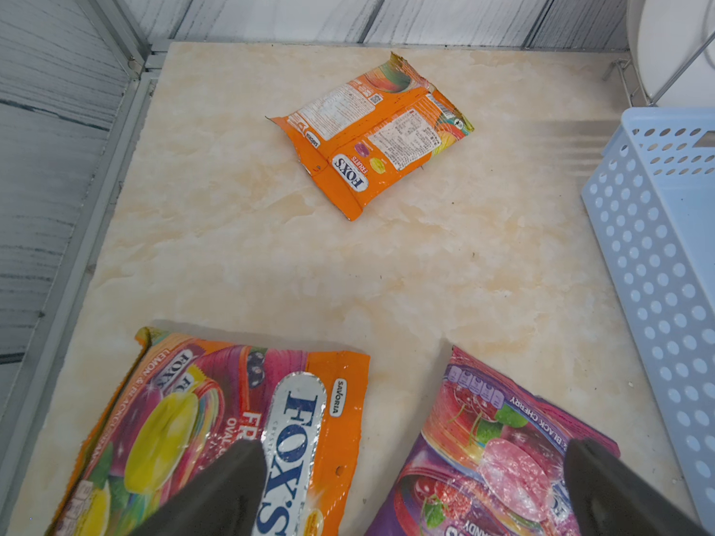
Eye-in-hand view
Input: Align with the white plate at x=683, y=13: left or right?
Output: right
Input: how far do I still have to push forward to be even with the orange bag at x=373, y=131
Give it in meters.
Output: around 0.268m
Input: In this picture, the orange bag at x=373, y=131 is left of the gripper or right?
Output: left
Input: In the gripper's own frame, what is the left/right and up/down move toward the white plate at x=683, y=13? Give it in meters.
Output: right by 0.234m, then up by 0.143m
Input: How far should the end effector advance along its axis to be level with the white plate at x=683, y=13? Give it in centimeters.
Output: around 26.8cm
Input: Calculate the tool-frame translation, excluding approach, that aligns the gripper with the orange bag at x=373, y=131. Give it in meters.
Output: left by 0.030m, then up by 0.055m
